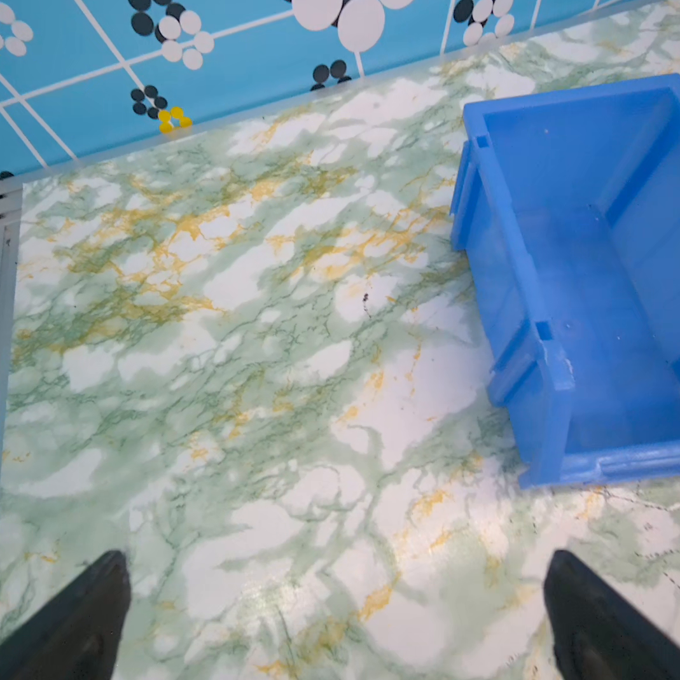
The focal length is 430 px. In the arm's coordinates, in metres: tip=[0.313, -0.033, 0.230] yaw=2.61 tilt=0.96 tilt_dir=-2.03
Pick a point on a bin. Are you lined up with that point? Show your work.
Bin: at (677, 348)
Where the gripper would land if lowered vertically: (356, 576)
Error right in the picture: about 0.241 m
Error up in the picture: about 0.136 m
Picture right, in the arm's axes = (cos(yaw), sin(yaw)) = (cos(2.61), sin(2.61)) = (-0.862, 0.507)
Picture up, in the arm's axes = (-sin(yaw), cos(yaw)) = (-0.507, -0.862)
Move = error right * picture right + error up * picture up = 0.241 * (-0.862, 0.507) + 0.136 * (-0.507, -0.862) = (-0.277, 0.005) m
Target = tip + move = (0.313, -0.033) + (-0.277, 0.005) = (0.036, -0.028) m
Distance to move = sqrt((-0.277)^2 + 0.005^2) = 0.277 m
Lined up (within 0.02 m)? 0.277 >= 0.02, so no
